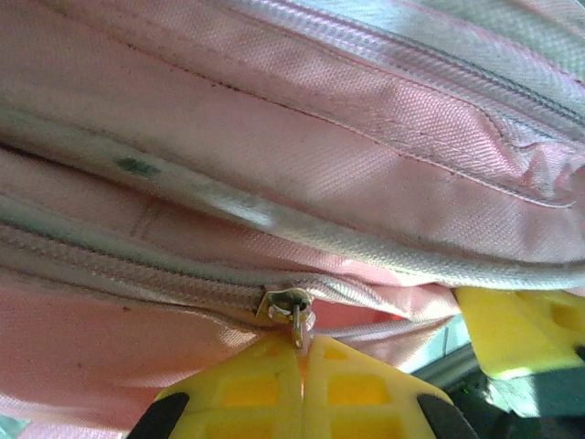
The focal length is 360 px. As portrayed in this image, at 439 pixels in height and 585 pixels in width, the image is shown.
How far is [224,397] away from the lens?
67 mm

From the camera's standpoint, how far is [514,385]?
13.3cm

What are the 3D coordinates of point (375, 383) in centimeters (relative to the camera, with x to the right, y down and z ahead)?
(1.6, 3.1, 6.9)

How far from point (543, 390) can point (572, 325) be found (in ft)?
0.097

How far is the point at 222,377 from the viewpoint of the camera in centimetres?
7.0

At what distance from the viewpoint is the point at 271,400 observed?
6.6 centimetres

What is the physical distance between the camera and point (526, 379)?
12.6 centimetres

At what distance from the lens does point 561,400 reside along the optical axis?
12.9 cm

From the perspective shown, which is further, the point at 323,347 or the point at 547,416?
the point at 547,416

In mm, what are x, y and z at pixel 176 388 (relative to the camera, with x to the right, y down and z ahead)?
(-21, 30, 66)

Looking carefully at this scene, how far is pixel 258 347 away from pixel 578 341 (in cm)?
10.3

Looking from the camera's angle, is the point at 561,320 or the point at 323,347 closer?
the point at 323,347

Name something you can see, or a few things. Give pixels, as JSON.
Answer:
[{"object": "slider", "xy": [284, 305]}]

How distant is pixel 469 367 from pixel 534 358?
1.592ft

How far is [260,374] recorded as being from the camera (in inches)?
2.81

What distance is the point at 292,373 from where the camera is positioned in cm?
7.0

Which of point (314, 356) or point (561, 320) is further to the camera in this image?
point (561, 320)
